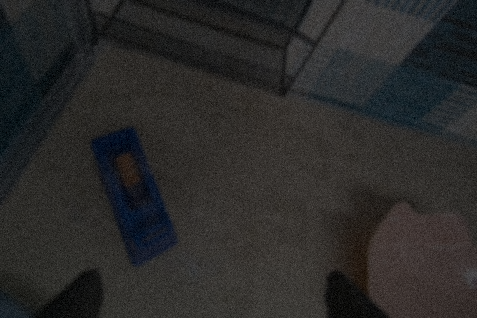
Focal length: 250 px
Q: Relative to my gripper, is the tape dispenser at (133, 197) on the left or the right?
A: left
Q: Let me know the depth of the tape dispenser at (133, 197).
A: 31.3 centimeters
